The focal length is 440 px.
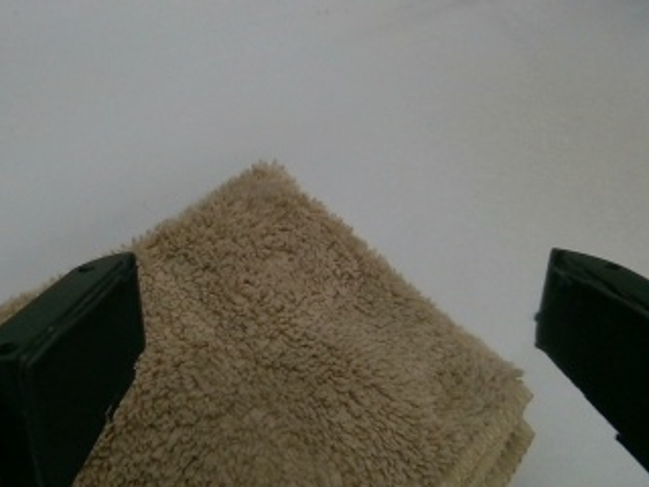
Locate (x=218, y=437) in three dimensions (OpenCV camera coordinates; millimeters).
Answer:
(-31, 56, 125)

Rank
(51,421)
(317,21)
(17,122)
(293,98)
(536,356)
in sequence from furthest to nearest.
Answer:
(317,21)
(293,98)
(17,122)
(536,356)
(51,421)

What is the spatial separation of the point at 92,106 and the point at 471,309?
19.1 centimetres

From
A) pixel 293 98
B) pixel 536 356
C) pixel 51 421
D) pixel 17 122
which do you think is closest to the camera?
pixel 51 421

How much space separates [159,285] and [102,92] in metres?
0.13

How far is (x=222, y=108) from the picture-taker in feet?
0.71

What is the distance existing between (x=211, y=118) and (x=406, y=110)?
103 mm

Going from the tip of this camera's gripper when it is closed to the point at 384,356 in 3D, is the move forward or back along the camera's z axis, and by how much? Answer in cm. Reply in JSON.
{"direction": "forward", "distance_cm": 2.7}

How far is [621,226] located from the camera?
0.21 m

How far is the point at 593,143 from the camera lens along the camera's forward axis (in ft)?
0.82

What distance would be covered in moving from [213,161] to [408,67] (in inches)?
5.46

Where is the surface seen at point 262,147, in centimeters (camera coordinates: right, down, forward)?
(-2.9, -4.5, 20.4)

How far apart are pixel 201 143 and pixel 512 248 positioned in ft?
0.48

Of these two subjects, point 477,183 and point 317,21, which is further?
point 317,21

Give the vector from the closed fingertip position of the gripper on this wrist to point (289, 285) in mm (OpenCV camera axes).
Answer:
(-14, 6, 34)

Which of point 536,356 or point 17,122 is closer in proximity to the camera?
point 536,356

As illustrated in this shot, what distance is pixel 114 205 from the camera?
0.17 meters

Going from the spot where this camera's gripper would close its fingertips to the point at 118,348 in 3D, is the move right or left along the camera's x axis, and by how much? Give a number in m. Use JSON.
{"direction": "left", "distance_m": 0.040}

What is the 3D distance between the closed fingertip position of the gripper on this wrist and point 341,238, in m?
0.05

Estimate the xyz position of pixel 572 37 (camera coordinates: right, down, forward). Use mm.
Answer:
(175, -146, 323)

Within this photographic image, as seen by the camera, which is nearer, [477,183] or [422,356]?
[422,356]

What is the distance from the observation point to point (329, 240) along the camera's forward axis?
15.9 cm

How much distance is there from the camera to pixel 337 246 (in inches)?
6.23

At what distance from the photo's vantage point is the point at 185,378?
4.90 inches

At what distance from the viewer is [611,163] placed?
24.2 centimetres

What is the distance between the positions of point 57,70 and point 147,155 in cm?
7.7

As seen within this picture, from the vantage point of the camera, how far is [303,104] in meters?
0.23
